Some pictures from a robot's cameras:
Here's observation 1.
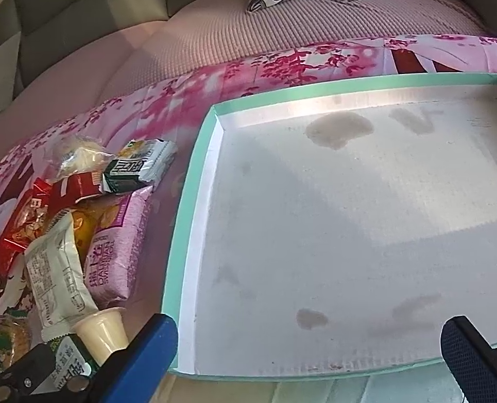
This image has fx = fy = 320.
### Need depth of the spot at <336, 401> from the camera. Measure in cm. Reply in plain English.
Looking through the camera, the spot at <336, 401> is about 13.7 centimetres away.

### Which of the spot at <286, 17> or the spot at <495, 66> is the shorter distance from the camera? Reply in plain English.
Of the spot at <286, 17> and the spot at <495, 66>, the camera is closer to the spot at <495, 66>.

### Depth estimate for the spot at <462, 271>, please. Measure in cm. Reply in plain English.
Looking through the camera, the spot at <462, 271> is about 15.4 centimetres away.

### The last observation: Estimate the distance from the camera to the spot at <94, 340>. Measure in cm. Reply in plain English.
As far as I can tell, the spot at <94, 340> is 18.2 centimetres from the camera.

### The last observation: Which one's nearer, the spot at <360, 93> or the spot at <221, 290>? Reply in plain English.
Of the spot at <360, 93> and the spot at <221, 290>, the shallower in depth is the spot at <221, 290>.

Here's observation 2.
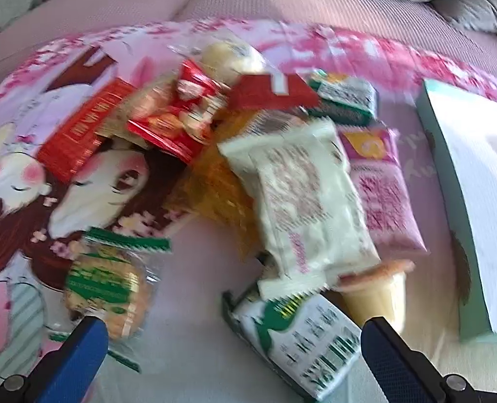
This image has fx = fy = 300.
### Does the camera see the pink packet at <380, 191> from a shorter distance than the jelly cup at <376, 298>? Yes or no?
no

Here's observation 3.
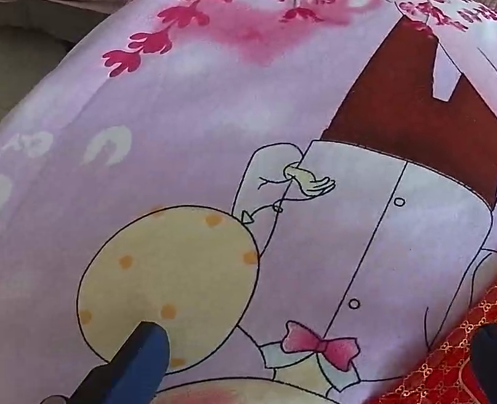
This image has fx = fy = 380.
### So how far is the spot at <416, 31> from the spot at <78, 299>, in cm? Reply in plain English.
A string stretched from the spot at <416, 31> to the spot at <78, 299> would measure 21.8 centimetres.

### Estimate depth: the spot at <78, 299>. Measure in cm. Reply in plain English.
The spot at <78, 299> sits 12.8 centimetres from the camera.

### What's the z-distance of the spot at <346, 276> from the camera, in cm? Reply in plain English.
The spot at <346, 276> lies at roughly 12.7 centimetres from the camera.

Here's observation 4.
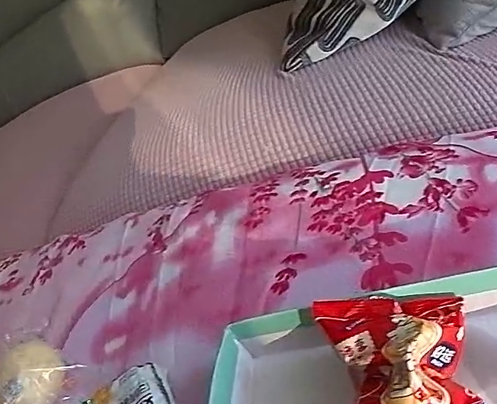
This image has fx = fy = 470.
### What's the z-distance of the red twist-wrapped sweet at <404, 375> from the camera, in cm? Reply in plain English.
The distance between the lens and the red twist-wrapped sweet at <404, 375> is 16.0 centimetres.

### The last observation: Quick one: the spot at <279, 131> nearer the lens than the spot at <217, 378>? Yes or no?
no

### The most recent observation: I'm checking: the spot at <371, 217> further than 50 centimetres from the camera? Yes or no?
no

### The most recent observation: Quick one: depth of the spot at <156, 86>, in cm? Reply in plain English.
The distance from the camera to the spot at <156, 86> is 67.7 centimetres.

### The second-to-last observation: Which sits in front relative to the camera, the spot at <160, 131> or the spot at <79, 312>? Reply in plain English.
Weighing the spot at <160, 131> against the spot at <79, 312> for camera distance, the nearer is the spot at <79, 312>.

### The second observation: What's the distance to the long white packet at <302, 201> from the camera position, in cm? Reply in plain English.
The long white packet at <302, 201> lies at roughly 14.0 centimetres from the camera.

